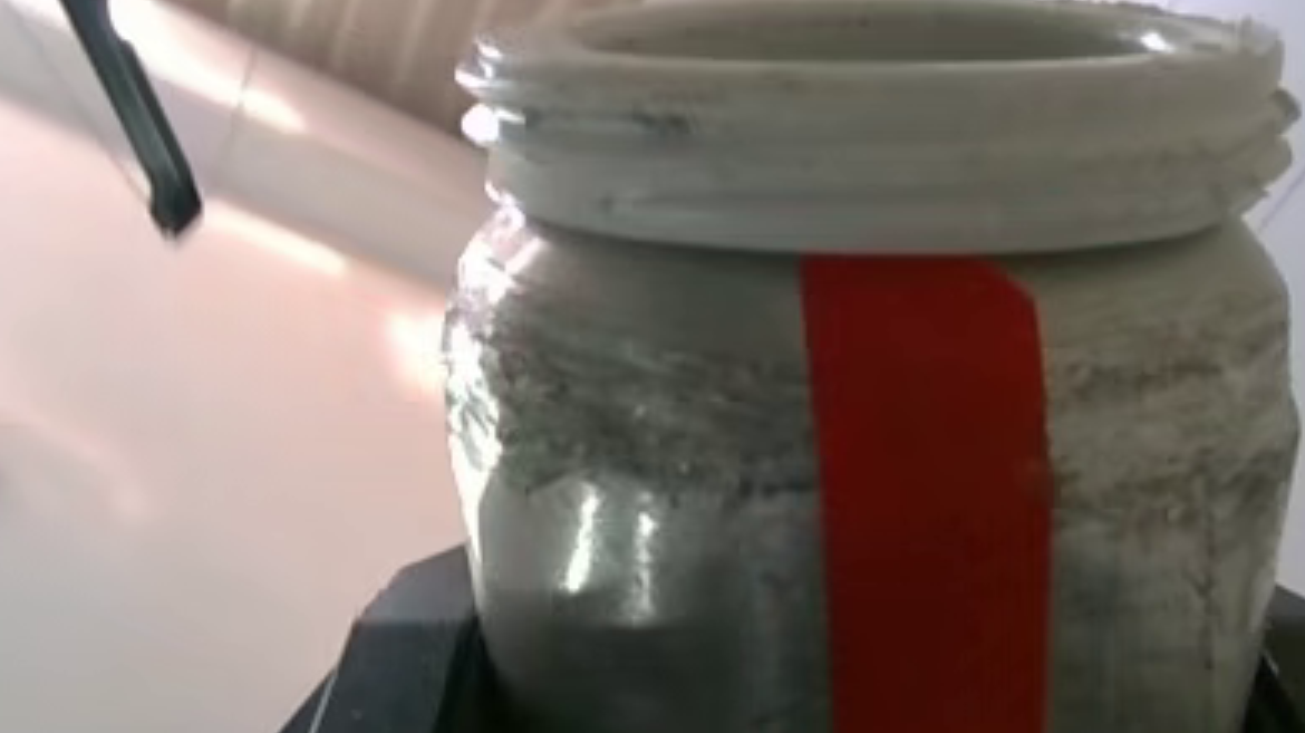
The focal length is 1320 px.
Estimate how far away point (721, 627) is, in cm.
6.4
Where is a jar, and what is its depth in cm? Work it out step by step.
Position in the image: (674, 657)
Endpoints: (483, 625), (1266, 625)
Apparent size = 1266 - 483 = 783 px
Actual size ≈ 4.2 cm
Distance = focal length * actual size / apparent size = 1320 * 4.2 / 783 = 7.1 cm
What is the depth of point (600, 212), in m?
0.065
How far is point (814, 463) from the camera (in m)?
0.061
